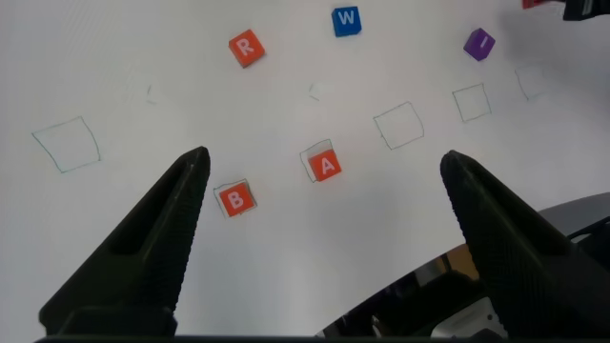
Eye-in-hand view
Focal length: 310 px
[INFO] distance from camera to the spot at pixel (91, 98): 0.327 m
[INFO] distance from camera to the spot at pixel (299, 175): 0.374 m
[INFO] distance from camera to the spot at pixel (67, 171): 0.323 m
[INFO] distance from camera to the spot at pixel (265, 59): 0.365 m
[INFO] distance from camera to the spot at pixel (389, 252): 0.400 m
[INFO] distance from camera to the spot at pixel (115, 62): 0.331 m
